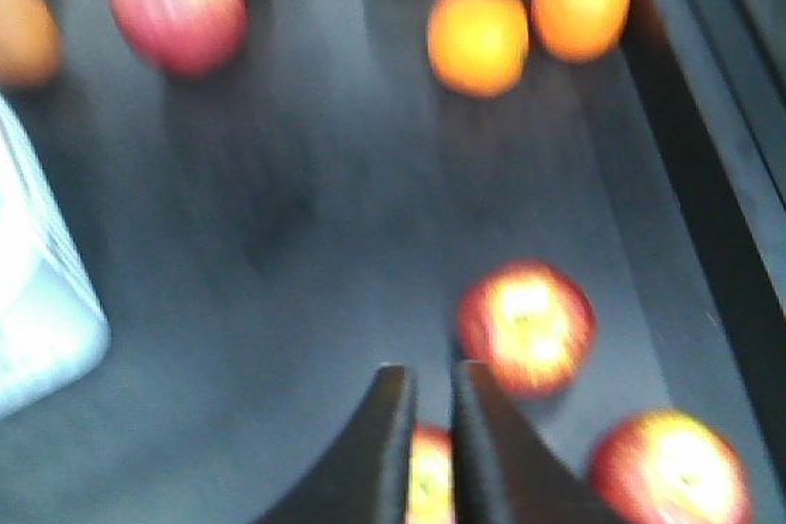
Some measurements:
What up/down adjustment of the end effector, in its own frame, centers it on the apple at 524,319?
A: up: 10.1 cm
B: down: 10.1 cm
B
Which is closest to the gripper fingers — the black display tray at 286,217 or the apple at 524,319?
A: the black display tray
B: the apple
B
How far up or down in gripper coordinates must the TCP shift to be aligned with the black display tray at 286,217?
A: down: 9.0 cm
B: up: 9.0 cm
A
